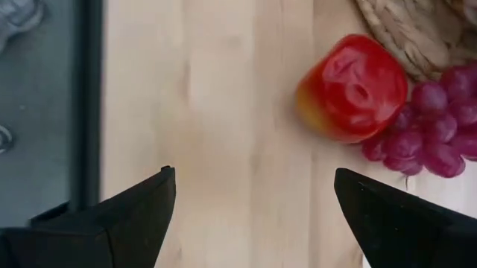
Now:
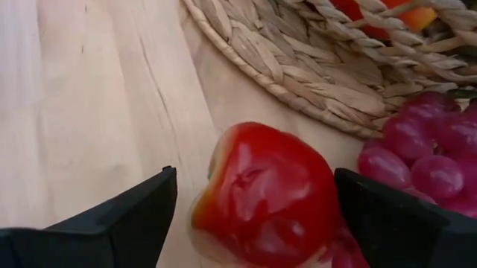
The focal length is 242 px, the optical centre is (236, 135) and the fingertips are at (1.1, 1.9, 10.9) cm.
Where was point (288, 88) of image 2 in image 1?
[382, 21]
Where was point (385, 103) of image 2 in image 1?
[450, 62]
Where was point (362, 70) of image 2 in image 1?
[447, 27]
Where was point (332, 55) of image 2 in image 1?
[432, 5]
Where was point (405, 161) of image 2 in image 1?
[448, 97]
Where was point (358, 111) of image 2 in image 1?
[427, 60]
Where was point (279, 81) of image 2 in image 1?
[378, 13]
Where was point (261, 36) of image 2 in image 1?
out of view
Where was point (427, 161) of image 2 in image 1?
[462, 100]
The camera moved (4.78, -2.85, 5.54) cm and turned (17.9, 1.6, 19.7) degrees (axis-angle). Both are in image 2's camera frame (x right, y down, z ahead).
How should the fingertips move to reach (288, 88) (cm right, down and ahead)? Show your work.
Match in image 1: (382, 21)
Lens distortion: small
Without the rotation = (382, 21) rotated by (-17.9, -1.6, -19.7) degrees = (329, 69)
Disparity in x = 329 − 288 = 41 px
Pixels from centre = 329 − 236 = 93 px
Depth = (focal length × move right − pixels from centre × move ahead) / disparity = (242 × 4.78 − 93 × 5.54) / 41 = (1156.76 − 515.22) / 41 = 641.54 / 41 = 15.6 cm
Right of the camera = (x − centre x) × depth / focal length = (288 − 236) × 15.6 / 242 = 3.4 cm
Down from the camera = (y − centre y) × depth / focal length = (88 − 135) × 15.6 / 242 = -3.0 cm
From the fingertips = (right, down, depth) − fingertips = (3.4, -3.0, 15.6) − (1.1, 1.9, 10.9) = (2.3, -4.9, 4.7) cm
Is that point where the fingertips would close? no
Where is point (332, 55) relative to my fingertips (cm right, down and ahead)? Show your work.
Match in image 1: (432, 5)
Lens distortion: small
Without the rotation = (432, 5) rotated by (-17.9, -1.6, -19.7) degrees = (361, 45)
Disparity in x = 361 − 332 = 29 px
Pixels from centre = 361 − 236 = 125 px
Depth = (focal length × move right − pixels from centre × move ahead) / disparity = (242 × 4.78 − 125 × 5.54) / 29 = (1156.76 − 692.5) / 29 = 464.26 / 29 = 16.0 cm
Right of the camera = (x − centre x) × depth / focal length = (332 − 236) × 16.0 / 242 = 6.3 cm
Down from the camera = (y − centre y) × depth / focal length = (55 − 135) × 16.0 / 242 = -5.3 cm
From the fingertips = (right, down, depth) − fingertips = (6.3, -5.3, 16.0) − (1.1, 1.9, 10.9) = (5.2, -7.2, 5.1) cm
Is that point where the fingertips would close? no
